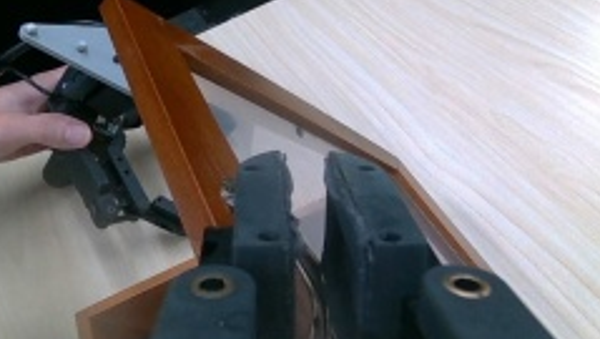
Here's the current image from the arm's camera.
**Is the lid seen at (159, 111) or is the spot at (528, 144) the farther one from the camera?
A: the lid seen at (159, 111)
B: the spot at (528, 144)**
B

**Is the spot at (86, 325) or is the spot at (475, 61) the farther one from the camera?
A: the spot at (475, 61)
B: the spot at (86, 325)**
A

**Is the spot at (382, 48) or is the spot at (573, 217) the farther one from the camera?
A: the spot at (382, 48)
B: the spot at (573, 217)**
A

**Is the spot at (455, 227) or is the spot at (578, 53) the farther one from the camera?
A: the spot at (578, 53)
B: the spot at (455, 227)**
A

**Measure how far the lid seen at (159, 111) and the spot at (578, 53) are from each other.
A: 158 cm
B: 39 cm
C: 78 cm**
B

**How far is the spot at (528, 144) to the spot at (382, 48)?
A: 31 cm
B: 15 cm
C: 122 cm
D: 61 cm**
B

